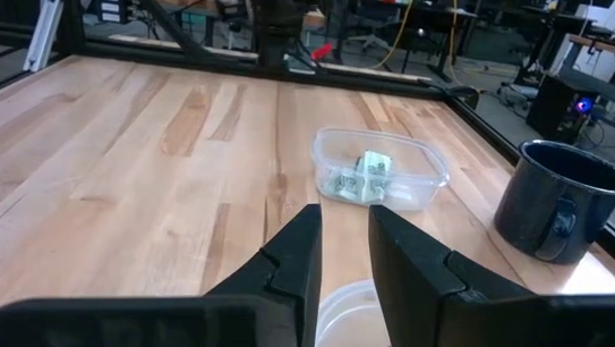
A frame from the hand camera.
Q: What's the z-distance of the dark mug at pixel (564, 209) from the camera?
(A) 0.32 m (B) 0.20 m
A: (A) 0.32 m
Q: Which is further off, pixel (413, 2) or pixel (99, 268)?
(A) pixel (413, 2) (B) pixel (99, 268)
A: (A) pixel (413, 2)
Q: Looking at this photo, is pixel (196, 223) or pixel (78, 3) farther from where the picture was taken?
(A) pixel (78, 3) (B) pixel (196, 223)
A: (A) pixel (78, 3)
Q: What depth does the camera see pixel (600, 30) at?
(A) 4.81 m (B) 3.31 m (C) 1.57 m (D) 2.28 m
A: (B) 3.31 m
